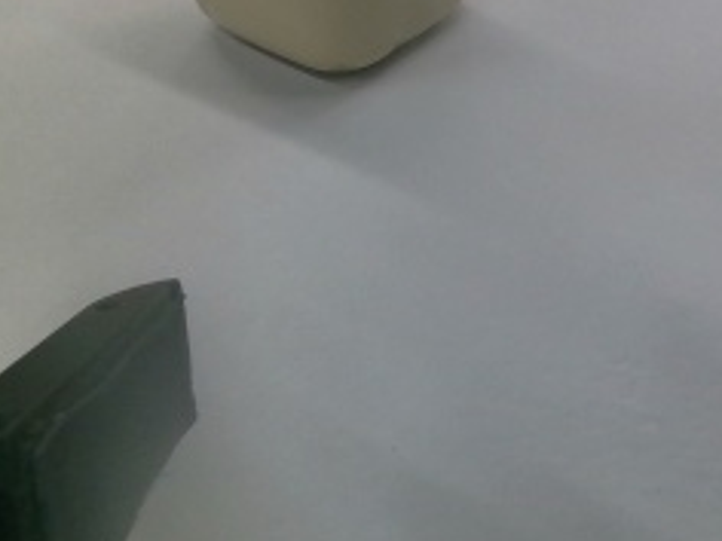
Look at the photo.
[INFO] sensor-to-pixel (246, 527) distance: 0.13 m
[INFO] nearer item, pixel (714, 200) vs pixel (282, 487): pixel (282, 487)
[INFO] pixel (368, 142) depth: 0.20 m
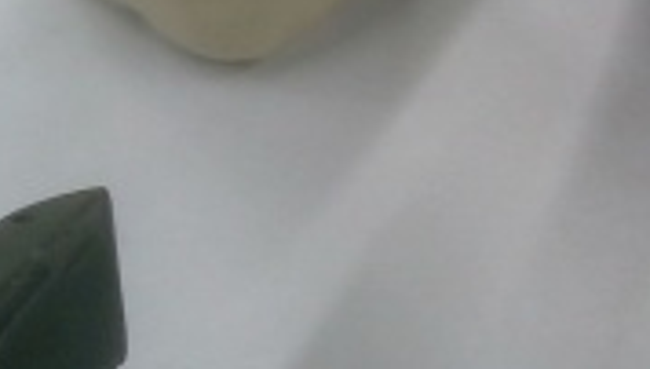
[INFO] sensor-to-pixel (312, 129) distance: 0.18 m
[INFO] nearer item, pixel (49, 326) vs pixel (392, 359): pixel (49, 326)
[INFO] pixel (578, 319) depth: 0.16 m
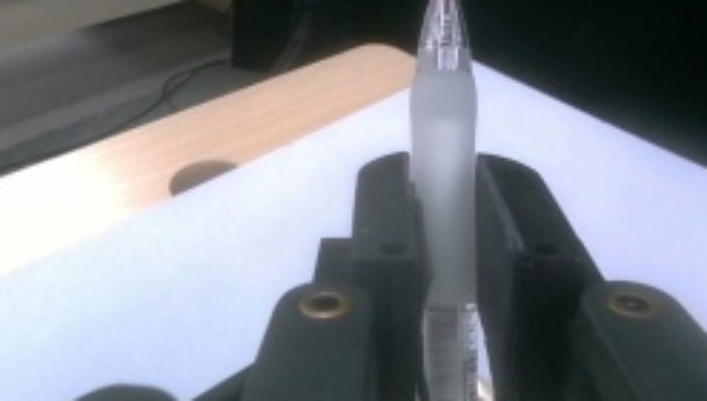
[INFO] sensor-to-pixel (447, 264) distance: 0.09 m
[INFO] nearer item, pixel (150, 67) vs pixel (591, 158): pixel (591, 158)
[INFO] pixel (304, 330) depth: 0.07 m
